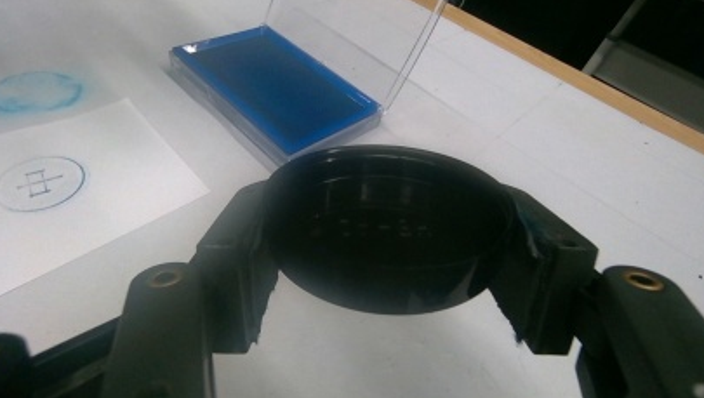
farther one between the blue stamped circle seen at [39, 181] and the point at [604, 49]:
point at [604, 49]
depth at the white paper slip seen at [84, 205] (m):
0.189
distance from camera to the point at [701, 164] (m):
0.327
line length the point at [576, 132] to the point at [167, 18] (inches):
14.4
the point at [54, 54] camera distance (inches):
10.4
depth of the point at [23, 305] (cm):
15.4
